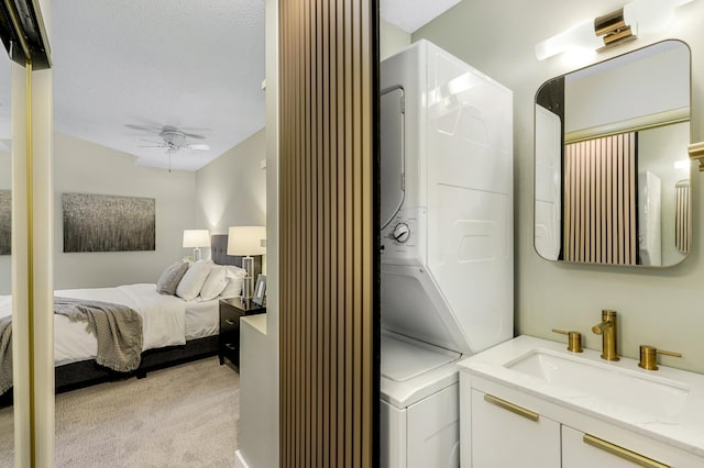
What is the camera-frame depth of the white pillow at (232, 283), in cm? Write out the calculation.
Edges: (234, 266), (229, 298)
Physical size across the view ≈ 35.6 cm
Size in the image = √((234 − 229)² + (298 − 266)²) = 32 px
Focal length ≈ 340 px
Distance = focal length × physical size ÷ size in the image = 340 × 35.6 ÷ 32 = 378.2 cm
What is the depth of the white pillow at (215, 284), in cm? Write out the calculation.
Edges: (224, 266), (207, 300)
Physical size across the view ≈ 40.7 cm
Size in the image = √((224 − 207)² + (300 − 266)²) = 38 px
Distance = focal length × physical size ÷ size in the image = 340 × 40.7 ÷ 38 = 364.2 cm
